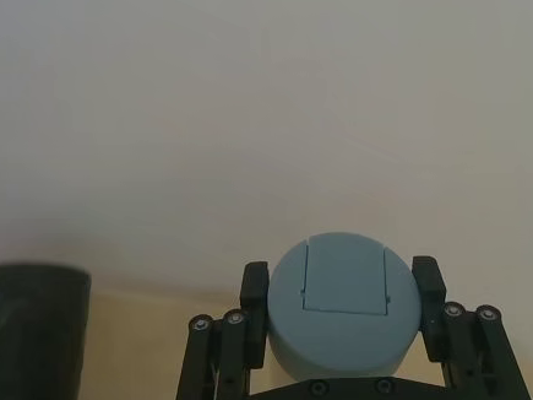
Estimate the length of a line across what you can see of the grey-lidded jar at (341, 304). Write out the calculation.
Physical span: about 4.7 cm
Opposite edges: (269, 309), (418, 300)
Span in the image = sqrt((418 - 269)^2 + (309 - 300)^2) = 149 px
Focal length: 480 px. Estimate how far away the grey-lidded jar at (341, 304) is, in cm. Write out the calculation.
Distance from the camera = focal length * physical span / span in the image = 480 * 4.7 / 149 = 15.1 cm
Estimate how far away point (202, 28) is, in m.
0.17
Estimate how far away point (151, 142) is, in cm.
20.1
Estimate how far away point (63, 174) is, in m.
0.21
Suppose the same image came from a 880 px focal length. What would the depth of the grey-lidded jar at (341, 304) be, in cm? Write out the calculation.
Distance from the camera = focal length * physical span / span in the image = 880 * 4.7 / 149 = 27.8 cm
